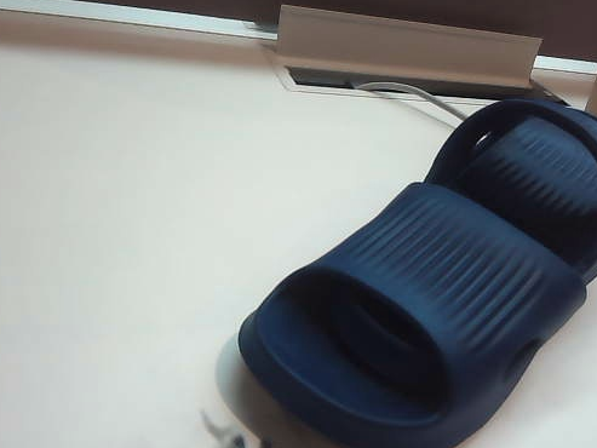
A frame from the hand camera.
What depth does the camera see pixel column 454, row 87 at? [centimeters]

Pixel column 454, row 87 sits about 68.7 cm away.

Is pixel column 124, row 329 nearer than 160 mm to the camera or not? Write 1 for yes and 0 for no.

0

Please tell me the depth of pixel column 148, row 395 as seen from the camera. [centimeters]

24.3 cm, roughly.

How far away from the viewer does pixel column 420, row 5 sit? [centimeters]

Looks like 70.7 cm.

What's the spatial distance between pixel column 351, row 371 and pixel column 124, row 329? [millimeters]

About 113 mm.

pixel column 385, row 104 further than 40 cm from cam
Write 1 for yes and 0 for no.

1

